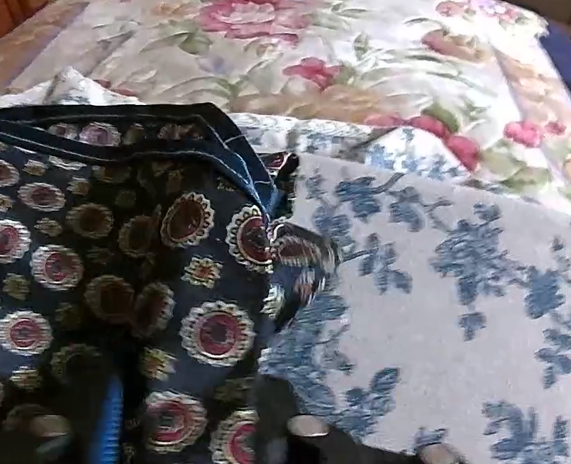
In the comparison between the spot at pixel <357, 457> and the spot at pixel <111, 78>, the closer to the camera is the spot at pixel <357, 457>.
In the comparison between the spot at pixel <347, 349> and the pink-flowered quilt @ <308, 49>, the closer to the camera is the spot at pixel <347, 349>.
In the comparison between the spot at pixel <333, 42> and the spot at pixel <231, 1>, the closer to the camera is the spot at pixel <333, 42>.
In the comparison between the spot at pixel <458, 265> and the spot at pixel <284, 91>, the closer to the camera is the spot at pixel <458, 265>.
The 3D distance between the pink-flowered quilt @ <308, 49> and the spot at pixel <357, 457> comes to 0.788m.
